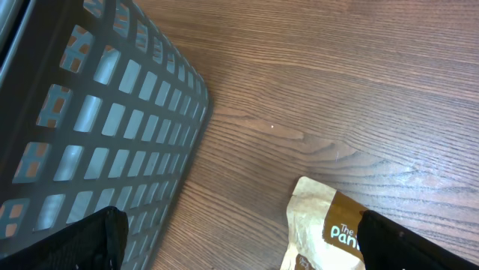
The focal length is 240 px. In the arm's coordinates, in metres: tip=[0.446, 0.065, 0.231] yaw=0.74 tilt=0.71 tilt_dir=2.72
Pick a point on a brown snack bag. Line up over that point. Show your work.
Brown snack bag: pixel (323, 212)
Spot straight below the gripper: (294, 194)
Error right in the picture ≈ 0.031 m
Error up in the picture ≈ -0.018 m
Picture right, in the arm's axes = (cos(yaw), sin(yaw)) = (cos(0.74), sin(0.74)) = (0.738, 0.674)
Picture up, in the arm's axes = (-sin(yaw), cos(yaw)) = (-0.674, 0.738)
Move = error right × picture right + error up × picture up = 0.031 × (0.738, 0.674) + (-0.018) × (-0.674, 0.738) = (0.035, 0.008) m
New position = tip + move = (0.446, 0.065) + (0.035, 0.008) = (0.481, 0.073) m
Distance to move = √(0.035² + 0.008²) = 0.036 m
Lined up before moving (within 0.02 m)? 0.036 ≥ 0.02, so no
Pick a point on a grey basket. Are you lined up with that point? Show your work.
Grey basket: pixel (105, 106)
Spot straight below the gripper: (294, 194)
Error right in the picture ≈ -0.116 m
Error up in the picture ≈ 0.068 m
Picture right, in the arm's axes = (cos(yaw), sin(yaw)) = (cos(0.74), sin(0.74)) = (0.738, 0.674)
Picture up, in the arm's axes = (-sin(yaw), cos(yaw)) = (-0.674, 0.738)
Move = error right × picture right + error up × picture up = -0.116 × (0.738, 0.674) + 0.068 × (-0.674, 0.738) = (-0.131, -0.028) m
New position = tip + move = (0.446, 0.065) + (-0.131, -0.028) = (0.315, 0.037) m
Distance to move = √((-0.131)² + (-0.028)²) = 0.134 m
Lined up (within 0.02 m)? 0.134 ≥ 0.02, so no
